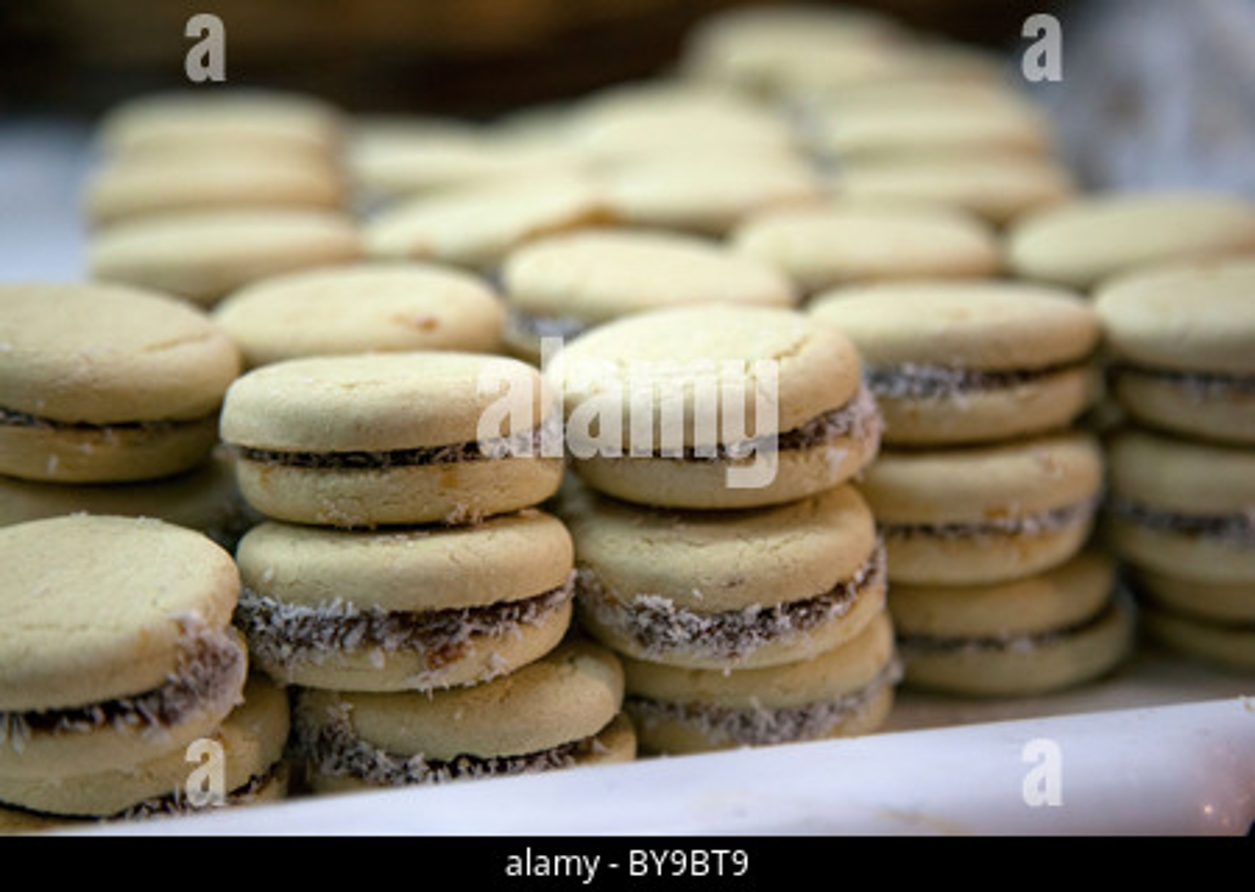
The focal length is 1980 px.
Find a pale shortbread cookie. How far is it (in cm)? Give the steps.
Position in the image: (405, 603)
Edges: (238, 614), (570, 592)
Apparent span = √((570 - 238)² + (614 - 592)²) = 333 px
Physical span ≈ 5.8 cm
Distance = focal length × physical span / apparent span = 1980 × 5.8 / 333 = 34.5 cm
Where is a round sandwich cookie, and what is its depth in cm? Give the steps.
Position in the image: (469, 726)
Edges: (294, 751), (620, 706)
Apparent span = √((620 - 294)² + (751 - 706)²) = 329 px
Physical span ≈ 6.0 cm
Distance = focal length × physical span / apparent span = 1980 × 6.0 / 329 = 36.1 cm
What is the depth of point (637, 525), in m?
0.375
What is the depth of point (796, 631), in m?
0.368
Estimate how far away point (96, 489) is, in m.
0.382
